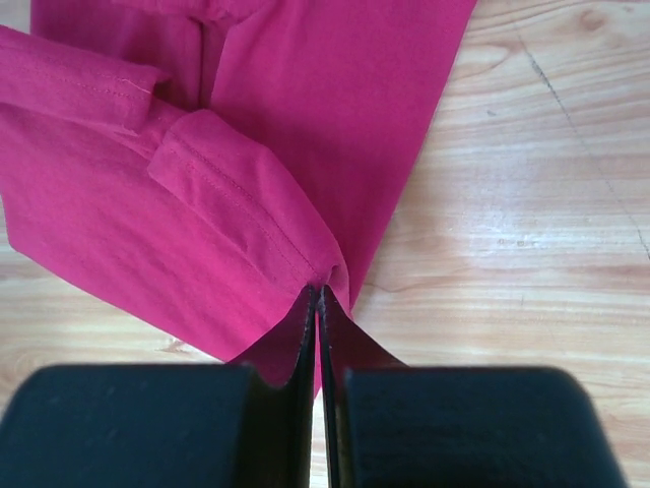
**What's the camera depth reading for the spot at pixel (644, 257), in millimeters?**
183

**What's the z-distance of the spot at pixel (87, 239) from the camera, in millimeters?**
246

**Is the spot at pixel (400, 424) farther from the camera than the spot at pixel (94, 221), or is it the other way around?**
spot at pixel (94, 221)

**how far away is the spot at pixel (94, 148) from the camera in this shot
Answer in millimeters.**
212

